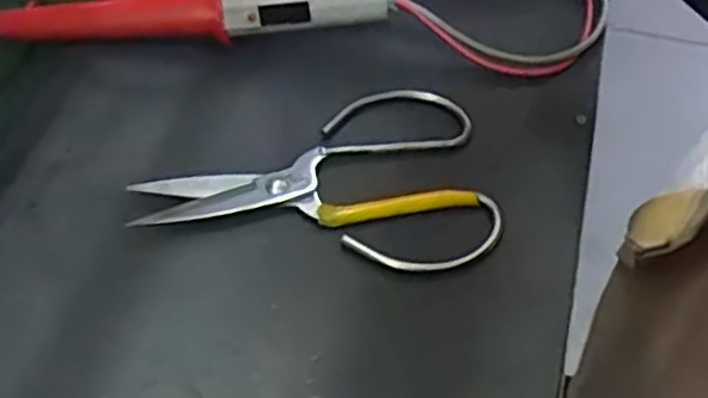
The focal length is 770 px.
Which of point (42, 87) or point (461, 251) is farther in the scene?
point (42, 87)

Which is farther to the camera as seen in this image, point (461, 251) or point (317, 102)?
point (317, 102)

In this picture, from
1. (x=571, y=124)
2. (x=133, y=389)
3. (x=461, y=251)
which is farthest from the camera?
(x=571, y=124)

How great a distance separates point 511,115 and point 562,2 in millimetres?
125

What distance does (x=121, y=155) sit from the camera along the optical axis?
1.516 ft

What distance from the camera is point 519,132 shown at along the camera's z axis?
471 millimetres

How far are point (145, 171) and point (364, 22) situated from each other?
0.548 ft

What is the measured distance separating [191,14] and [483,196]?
21.9 cm

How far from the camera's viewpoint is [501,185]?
451 millimetres

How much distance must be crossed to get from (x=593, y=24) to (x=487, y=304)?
22.4 centimetres

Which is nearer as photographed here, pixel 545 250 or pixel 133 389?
pixel 133 389

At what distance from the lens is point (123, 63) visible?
0.492m

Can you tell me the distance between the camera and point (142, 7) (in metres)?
0.492

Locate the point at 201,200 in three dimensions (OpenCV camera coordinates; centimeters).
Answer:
(-8.5, 0.1, 42.8)

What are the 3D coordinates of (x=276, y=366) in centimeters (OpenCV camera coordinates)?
(-3.8, 8.3, 38.1)

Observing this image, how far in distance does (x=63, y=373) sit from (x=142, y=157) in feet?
0.471

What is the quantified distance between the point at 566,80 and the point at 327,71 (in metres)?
0.153

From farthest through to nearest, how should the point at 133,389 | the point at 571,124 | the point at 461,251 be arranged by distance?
the point at 571,124
the point at 461,251
the point at 133,389

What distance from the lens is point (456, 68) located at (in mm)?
497

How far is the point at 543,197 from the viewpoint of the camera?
44.3cm

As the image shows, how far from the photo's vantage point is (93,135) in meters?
0.464

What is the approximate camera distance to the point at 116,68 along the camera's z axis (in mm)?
488

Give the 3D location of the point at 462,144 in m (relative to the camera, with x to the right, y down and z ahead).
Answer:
(0.065, -0.033, 0.463)
